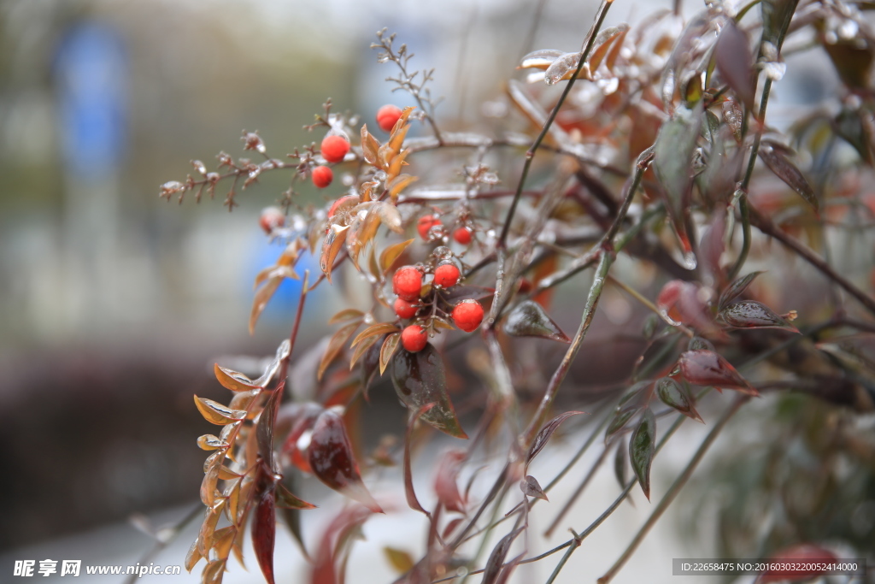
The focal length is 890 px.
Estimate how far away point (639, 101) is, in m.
0.388
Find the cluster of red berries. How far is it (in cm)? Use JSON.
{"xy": [411, 303], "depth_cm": 28.6}
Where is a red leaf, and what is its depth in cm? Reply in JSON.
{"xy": [407, 462], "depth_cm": 27.6}
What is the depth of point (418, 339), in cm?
27.9
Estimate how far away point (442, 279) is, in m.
0.281
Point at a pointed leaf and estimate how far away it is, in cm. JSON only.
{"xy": [678, 163], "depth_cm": 23.0}
